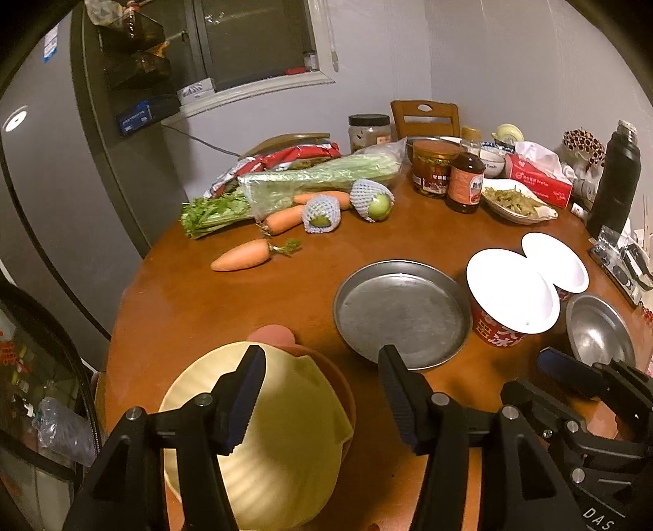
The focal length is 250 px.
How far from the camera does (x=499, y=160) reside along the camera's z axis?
0.462 metres

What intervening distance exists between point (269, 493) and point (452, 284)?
259 mm

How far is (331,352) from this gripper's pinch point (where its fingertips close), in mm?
104

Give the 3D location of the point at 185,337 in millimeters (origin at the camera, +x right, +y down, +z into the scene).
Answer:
(-165, 61, 261)

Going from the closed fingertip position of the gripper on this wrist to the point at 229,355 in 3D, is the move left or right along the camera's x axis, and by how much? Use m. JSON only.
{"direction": "left", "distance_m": 0.079}

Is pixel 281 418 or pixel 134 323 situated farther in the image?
pixel 134 323

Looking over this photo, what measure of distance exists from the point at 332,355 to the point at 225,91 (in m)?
1.319

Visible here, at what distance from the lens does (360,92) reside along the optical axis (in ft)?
3.496

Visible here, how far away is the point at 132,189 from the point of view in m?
0.651

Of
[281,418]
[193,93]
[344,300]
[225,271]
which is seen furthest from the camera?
[193,93]

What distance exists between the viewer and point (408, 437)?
6.9 centimetres

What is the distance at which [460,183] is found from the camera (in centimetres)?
34.5

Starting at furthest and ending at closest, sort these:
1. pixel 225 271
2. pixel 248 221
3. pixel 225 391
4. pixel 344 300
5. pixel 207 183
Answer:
pixel 207 183, pixel 248 221, pixel 225 271, pixel 344 300, pixel 225 391

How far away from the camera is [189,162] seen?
1077 millimetres

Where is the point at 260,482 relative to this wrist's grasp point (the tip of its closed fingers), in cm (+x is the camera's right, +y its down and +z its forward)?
(-4.5, 10.4, 0.3)

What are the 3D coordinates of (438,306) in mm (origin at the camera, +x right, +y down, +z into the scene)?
(122, 23, 248)

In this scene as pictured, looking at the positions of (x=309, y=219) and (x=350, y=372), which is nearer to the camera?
(x=350, y=372)

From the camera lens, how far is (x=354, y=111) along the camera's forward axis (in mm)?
1140

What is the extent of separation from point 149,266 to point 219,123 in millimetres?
1028

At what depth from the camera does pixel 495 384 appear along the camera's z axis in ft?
0.585

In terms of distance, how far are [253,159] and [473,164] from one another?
44.8 centimetres

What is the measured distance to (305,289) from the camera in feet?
0.963

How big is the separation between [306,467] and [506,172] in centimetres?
66.2

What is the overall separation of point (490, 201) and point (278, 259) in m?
0.373

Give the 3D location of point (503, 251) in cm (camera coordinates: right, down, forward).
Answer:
(19.5, -3.7, 22.1)

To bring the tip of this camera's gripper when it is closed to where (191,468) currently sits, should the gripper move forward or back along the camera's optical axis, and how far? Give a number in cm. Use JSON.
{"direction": "back", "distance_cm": 8.7}

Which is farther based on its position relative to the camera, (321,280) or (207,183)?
(207,183)
